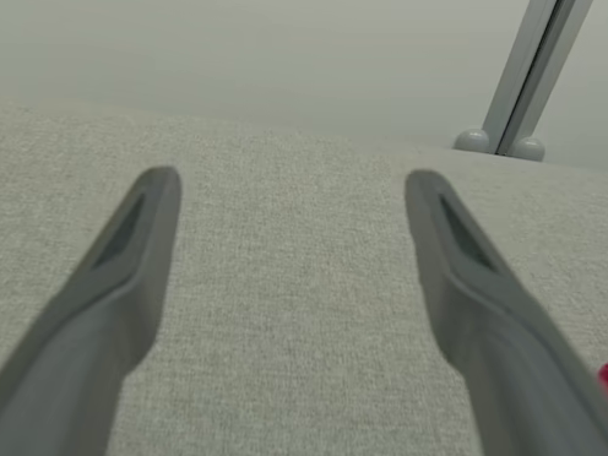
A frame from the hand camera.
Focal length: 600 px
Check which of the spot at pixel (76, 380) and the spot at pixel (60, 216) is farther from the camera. The spot at pixel (60, 216)
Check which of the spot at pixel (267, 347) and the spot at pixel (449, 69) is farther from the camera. The spot at pixel (449, 69)
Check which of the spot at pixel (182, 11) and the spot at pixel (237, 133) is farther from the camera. The spot at pixel (182, 11)
